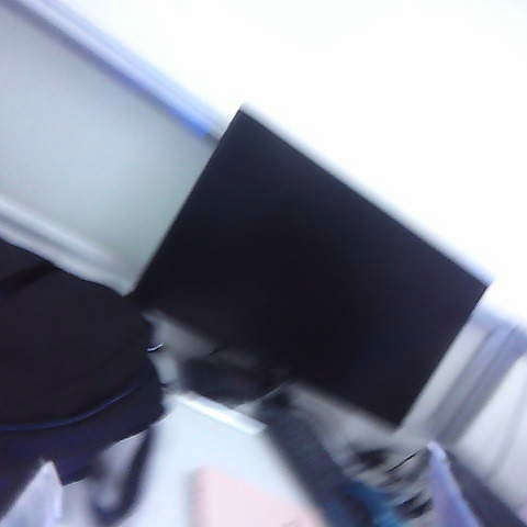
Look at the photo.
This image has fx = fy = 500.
<question>If I tell someone to run a cable straight from the camera to one object, which needs more cable, the monitor or the book?</question>
<answer>the monitor</answer>
<question>If arms enter from the left and right edges of the photo and the nearer arm always does the grasp, should the left arm take the backpack at [27, 373]?</question>
<answer>yes</answer>
